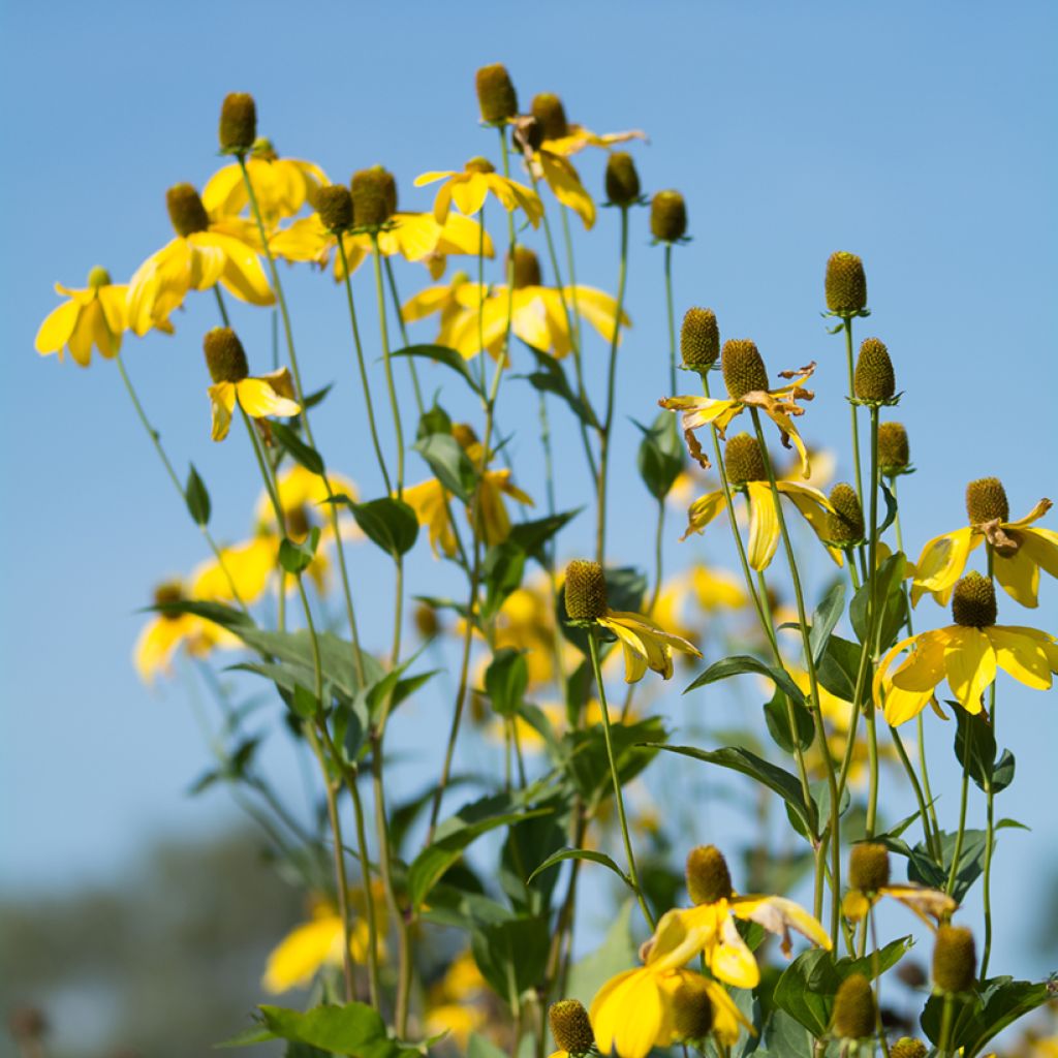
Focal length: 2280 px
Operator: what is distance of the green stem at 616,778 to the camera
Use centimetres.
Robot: around 104.6 cm
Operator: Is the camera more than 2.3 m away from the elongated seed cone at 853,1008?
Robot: no
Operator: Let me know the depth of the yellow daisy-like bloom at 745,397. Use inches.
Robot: around 43.9 in
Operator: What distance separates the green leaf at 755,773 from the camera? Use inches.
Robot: around 43.5 in
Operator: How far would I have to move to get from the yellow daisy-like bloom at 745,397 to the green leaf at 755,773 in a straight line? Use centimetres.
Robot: around 18.3 cm
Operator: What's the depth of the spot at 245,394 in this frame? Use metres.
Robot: around 1.416 m
